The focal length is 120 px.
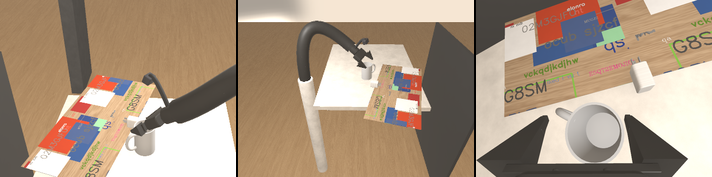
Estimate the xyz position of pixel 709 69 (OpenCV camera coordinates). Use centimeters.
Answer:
(20.4, -3.4, 22.0)

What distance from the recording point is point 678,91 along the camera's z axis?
21.9cm

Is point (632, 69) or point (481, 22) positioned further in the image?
point (481, 22)

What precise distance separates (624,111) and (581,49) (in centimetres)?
16.2

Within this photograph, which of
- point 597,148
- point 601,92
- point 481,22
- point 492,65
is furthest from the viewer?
point 481,22

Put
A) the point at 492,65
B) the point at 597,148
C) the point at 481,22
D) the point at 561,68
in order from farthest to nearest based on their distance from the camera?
the point at 481,22 > the point at 492,65 > the point at 561,68 > the point at 597,148

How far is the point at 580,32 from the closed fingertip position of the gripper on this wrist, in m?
0.225

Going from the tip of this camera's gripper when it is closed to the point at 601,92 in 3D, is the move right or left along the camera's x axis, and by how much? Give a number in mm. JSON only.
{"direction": "right", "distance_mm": 23}

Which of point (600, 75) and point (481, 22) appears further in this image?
point (481, 22)

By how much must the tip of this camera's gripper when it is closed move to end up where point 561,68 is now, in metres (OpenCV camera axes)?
(-0.062, -0.075, 0.136)

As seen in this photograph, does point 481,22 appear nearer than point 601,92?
No

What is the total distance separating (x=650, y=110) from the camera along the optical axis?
0.218m

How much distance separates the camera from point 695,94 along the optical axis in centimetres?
21.3

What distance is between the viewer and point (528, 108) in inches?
10.22

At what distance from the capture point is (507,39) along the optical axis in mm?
328

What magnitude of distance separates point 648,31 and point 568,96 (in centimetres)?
21.4

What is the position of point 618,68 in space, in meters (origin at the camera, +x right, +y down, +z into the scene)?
(0.049, -0.041, 0.250)

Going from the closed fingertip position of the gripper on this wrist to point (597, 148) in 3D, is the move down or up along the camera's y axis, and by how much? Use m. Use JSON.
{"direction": "down", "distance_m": 0.065}

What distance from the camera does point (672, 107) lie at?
213 millimetres

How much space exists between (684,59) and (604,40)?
0.160 metres

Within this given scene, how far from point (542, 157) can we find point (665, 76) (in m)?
0.271

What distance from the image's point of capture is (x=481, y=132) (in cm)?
26.4

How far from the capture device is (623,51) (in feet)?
0.849

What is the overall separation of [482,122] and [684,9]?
0.493 m

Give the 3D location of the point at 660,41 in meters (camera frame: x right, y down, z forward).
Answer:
(0.134, -0.094, 0.250)

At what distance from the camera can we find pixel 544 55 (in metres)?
0.292

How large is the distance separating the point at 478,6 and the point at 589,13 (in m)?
0.430
